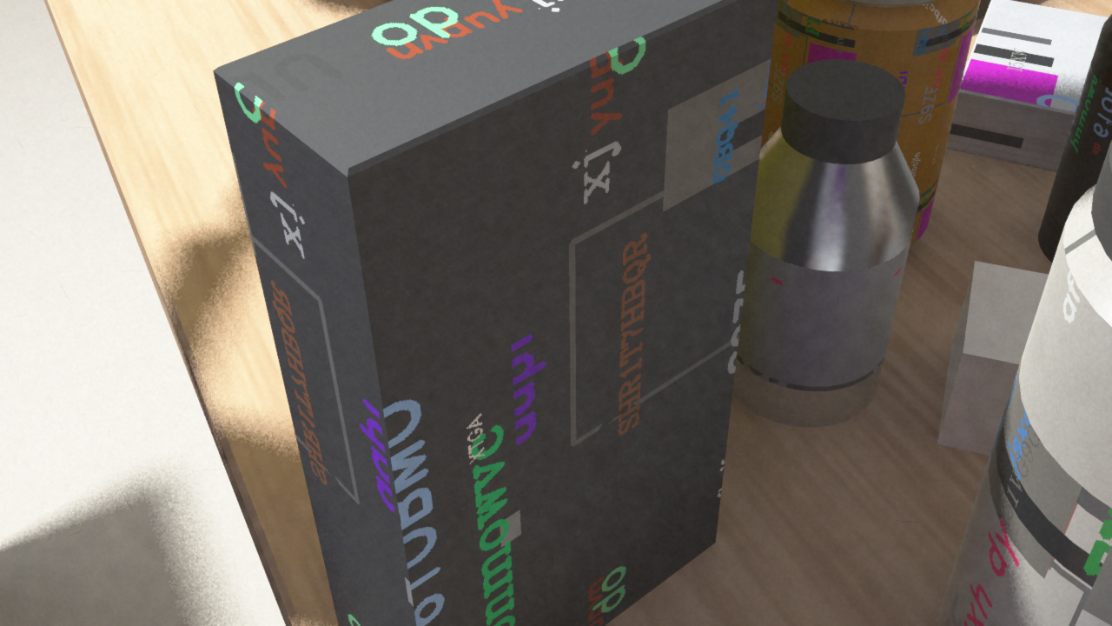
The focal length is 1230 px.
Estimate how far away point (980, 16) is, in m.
0.543
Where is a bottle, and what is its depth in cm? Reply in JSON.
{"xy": [825, 247], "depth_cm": 31.8}
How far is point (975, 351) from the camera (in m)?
0.333
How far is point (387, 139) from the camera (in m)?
0.184
